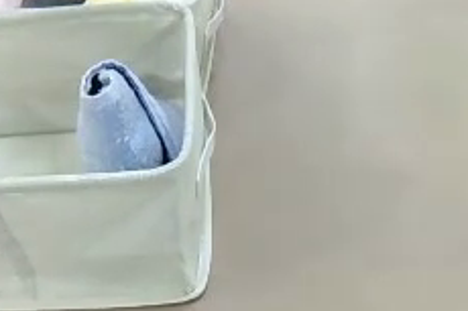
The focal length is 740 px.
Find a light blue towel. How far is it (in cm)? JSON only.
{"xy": [129, 131], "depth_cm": 48.7}
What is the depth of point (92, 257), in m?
0.538
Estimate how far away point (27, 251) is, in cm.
53.6
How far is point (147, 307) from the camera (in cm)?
58.1
